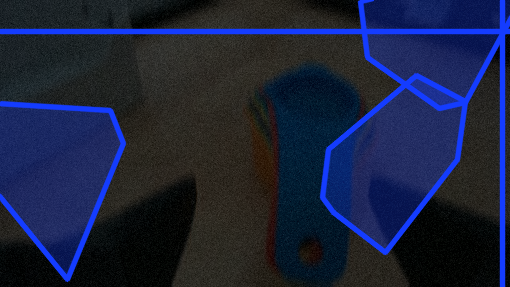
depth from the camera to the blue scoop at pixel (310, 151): 13.3cm.
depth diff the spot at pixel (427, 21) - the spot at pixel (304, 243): 26.2cm.
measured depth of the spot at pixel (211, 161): 21.0cm.
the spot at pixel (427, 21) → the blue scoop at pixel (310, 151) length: 37.9cm.
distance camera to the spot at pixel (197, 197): 18.7cm.
